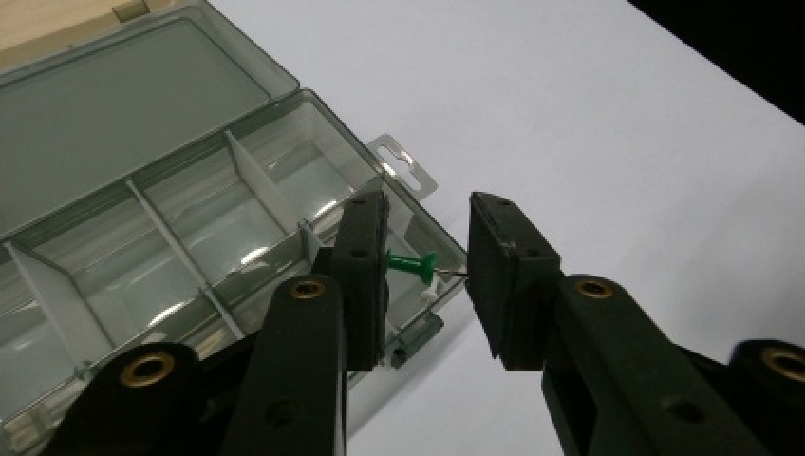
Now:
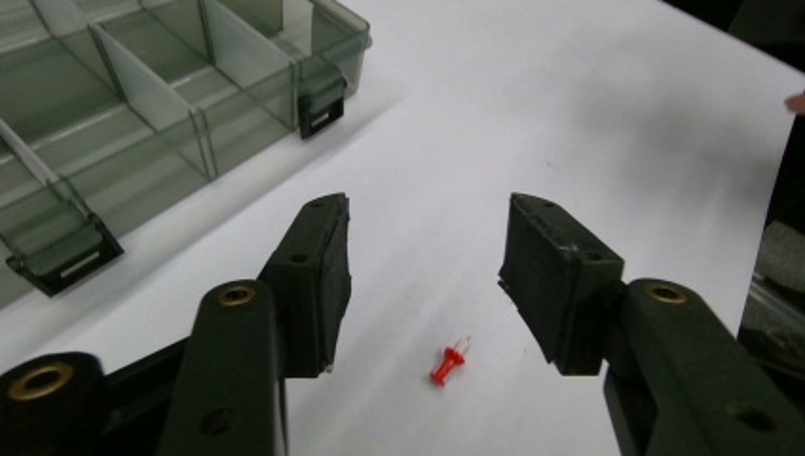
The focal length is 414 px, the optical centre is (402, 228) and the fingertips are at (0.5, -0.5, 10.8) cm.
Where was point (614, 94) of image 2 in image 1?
[728, 280]
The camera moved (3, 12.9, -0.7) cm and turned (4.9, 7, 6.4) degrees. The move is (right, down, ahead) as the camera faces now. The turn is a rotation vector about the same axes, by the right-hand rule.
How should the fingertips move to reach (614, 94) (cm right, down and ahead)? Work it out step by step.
In image 1: (728, 280)
Lens distortion: small
Corrected for the turn = (728, 280) rotated by (-4.9, -7, -6.4) degrees = (661, 279)
Disparity in y = 279 − 94 = 185 px
Pixels from centre = 279 − 228 = 51 px
Depth = (focal length × move down − pixels from centre × move ahead) ÷ disparity = (414 × 12.9 − 51 × (-0.7)) ÷ 185 = (5340.6 − (-35.7)) ÷ 185 = 5376.3 ÷ 185 = 29.1 cm
Right of the camera = (x − centre x) × depth ÷ focal length = (614 − 402) × 29.1 ÷ 414 = 14.9 cm
Down from the camera = (y − centre y) × depth ÷ focal length = (94 − 228) × 29.1 ÷ 414 = -9.4 cm
From the fingertips = (right, down, depth) − fingertips = (14.9, -9.4, 29.1) − (0.5, -0.5, 10.8) = (14.4, -8.9, 18.3) cm
Between the fingers? no
